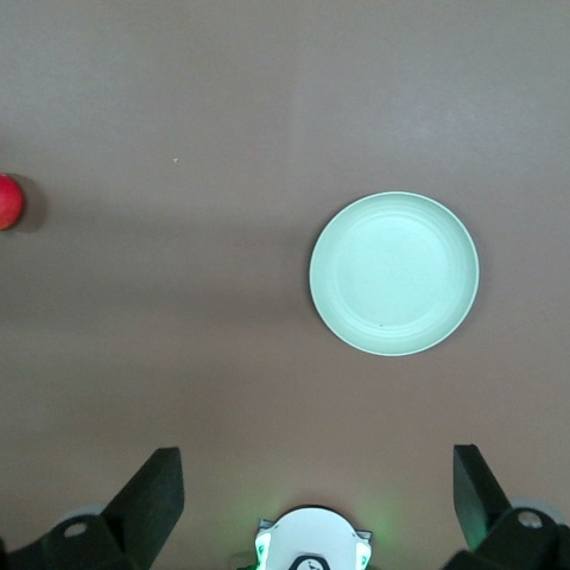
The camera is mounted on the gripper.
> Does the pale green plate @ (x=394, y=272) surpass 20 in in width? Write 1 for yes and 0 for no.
0
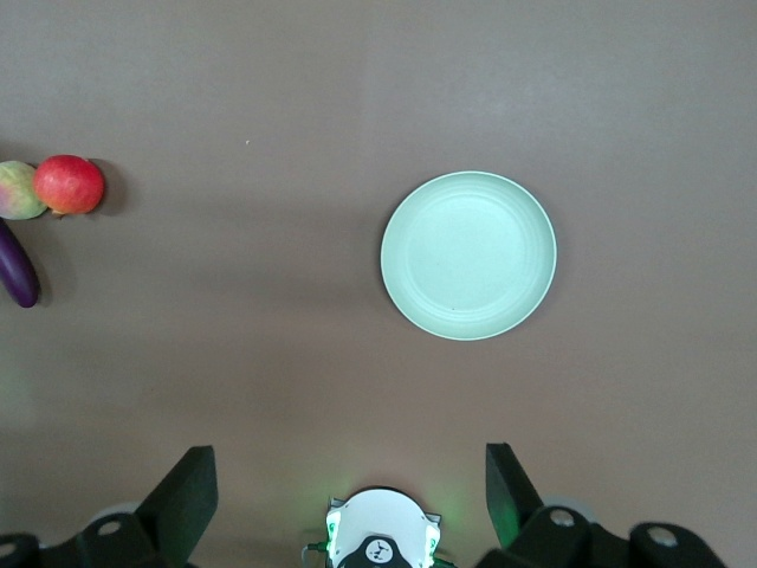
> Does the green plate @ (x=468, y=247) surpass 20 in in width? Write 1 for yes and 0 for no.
0
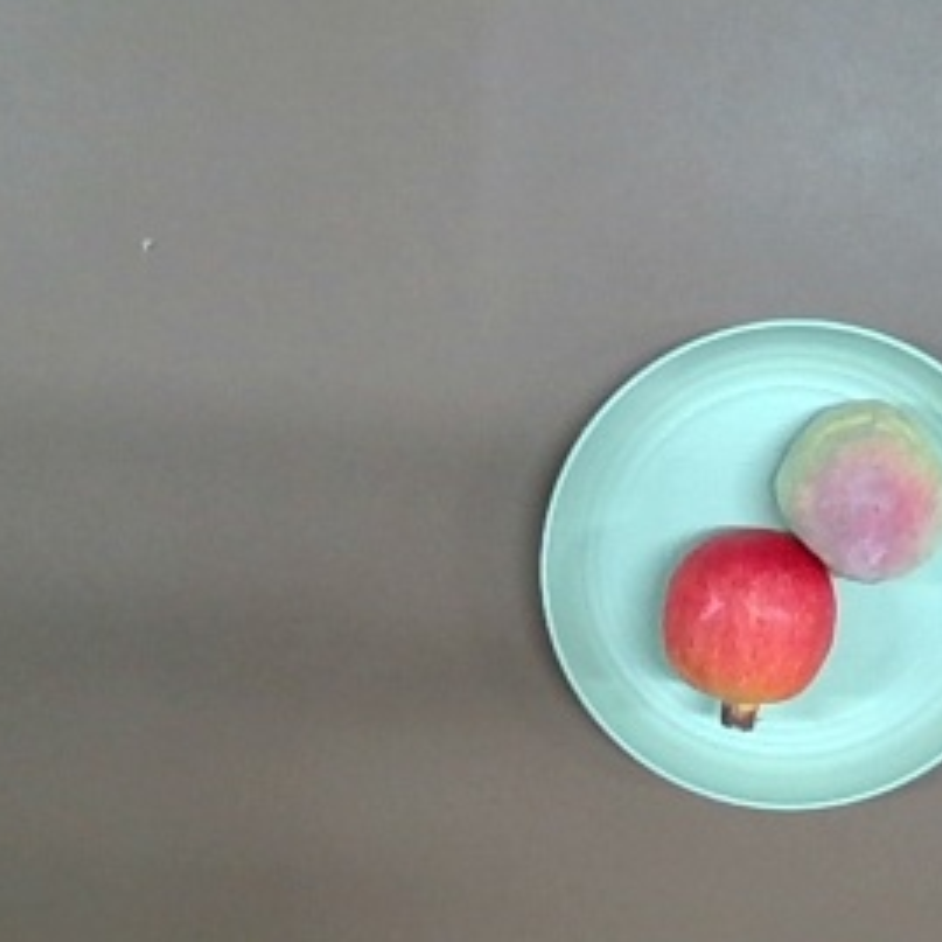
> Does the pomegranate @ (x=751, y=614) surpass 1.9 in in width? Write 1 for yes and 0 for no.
1
